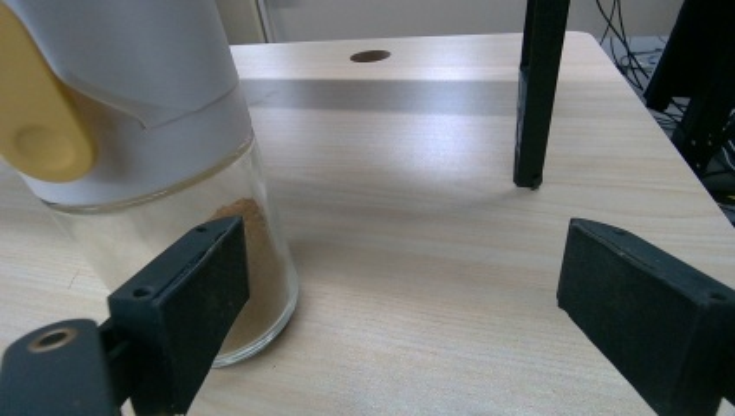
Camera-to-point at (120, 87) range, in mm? 104 millimetres.
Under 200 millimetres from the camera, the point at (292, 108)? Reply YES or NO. NO.
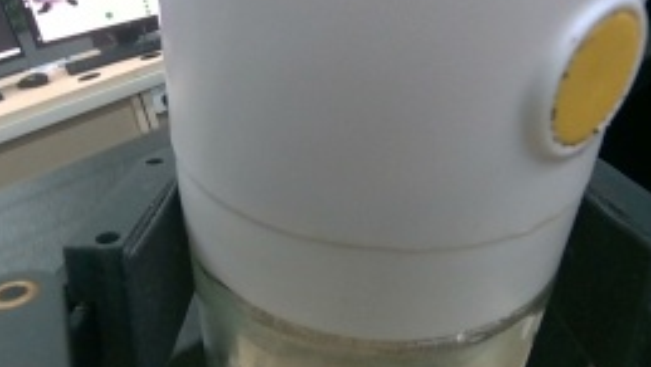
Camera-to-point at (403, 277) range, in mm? 64 millimetres.
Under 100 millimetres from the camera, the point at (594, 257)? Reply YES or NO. YES.
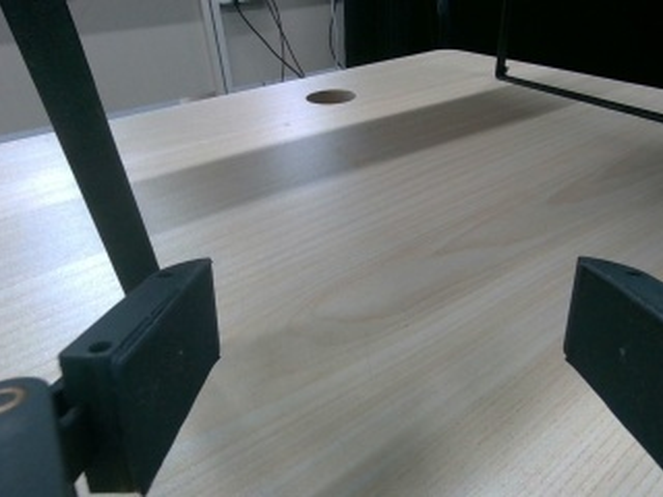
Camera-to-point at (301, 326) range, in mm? 233 millimetres.
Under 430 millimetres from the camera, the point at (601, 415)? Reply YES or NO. YES.
